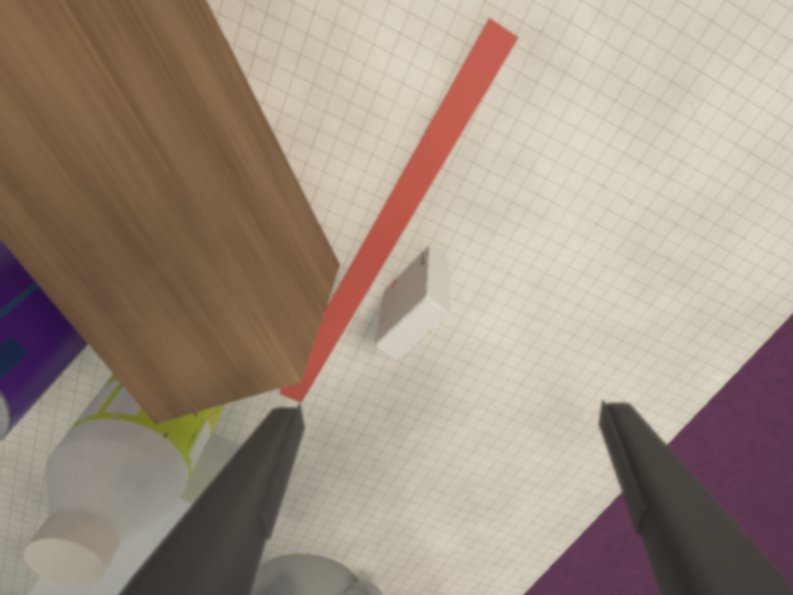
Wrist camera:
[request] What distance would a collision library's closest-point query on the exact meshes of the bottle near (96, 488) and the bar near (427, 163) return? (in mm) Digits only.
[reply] 26
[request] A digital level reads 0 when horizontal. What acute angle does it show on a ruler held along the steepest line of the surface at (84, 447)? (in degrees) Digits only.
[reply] 59
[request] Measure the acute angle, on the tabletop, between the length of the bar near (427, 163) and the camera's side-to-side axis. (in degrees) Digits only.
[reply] 62
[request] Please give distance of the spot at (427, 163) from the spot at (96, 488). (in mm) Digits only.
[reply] 197
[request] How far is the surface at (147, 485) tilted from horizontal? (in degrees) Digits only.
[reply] 59
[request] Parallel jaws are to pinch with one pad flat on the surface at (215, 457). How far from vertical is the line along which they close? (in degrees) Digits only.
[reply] 90
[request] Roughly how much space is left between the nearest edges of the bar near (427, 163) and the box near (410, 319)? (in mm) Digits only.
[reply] 7
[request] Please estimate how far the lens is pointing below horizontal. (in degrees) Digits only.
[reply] 59
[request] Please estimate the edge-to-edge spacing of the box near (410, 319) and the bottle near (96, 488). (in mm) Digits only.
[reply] 99
